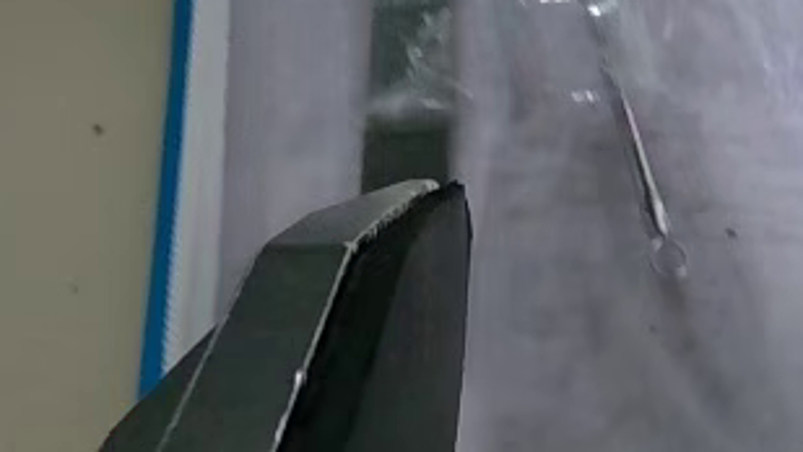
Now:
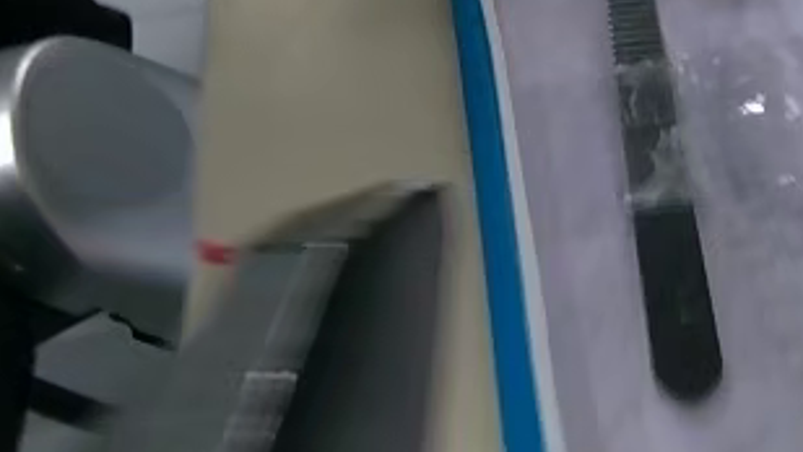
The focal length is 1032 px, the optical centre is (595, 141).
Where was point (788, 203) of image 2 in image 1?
[584, 129]
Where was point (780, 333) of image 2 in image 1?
[541, 311]
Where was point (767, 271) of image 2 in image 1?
[539, 221]
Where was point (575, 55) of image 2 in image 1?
out of view
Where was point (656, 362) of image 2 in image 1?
hidden
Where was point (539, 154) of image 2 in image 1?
[256, 33]
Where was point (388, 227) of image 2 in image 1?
on the gripper
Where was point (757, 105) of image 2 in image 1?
out of view
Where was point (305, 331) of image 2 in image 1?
on the gripper
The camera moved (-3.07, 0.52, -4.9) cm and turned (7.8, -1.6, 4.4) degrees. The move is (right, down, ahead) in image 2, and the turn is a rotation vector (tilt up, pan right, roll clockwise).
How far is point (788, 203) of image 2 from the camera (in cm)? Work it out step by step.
Same point in image 1: (584, 129)
Lens distortion: small
Without the rotation = (584, 129) rotated by (-7.8, 1.6, -4.4) degrees = (617, 270)
Parallax in x = 617 − 788 = -171 px
Pixels from centre = 617 − 595 = 22 px
Depth = (focal length × move right − pixels from centre × move ahead) / parallax = (1032 × (-3.07) − 22 × (-4.9)) / (-171) = (-3168.24 − (-107.8)) / (-171) = -3060.44 / (-171) = 17.9 cm
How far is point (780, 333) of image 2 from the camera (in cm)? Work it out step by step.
Same point in image 1: (541, 311)
Lens distortion: small
Without the rotation = (541, 311) rotated by (-7.8, 1.6, -4.4) degrees = (588, 462)
Parallax in x = 588 − 780 = -192 px
Pixels from centre = 588 − 595 = -7 px
Depth = (focal length × move right − pixels from centre × move ahead) / parallax = (1032 × (-3.07) − (-7) × (-4.9)) / (-192) = (-3168.24 − 34.3) / (-192) = -3202.54 / (-192) = 16.7 cm
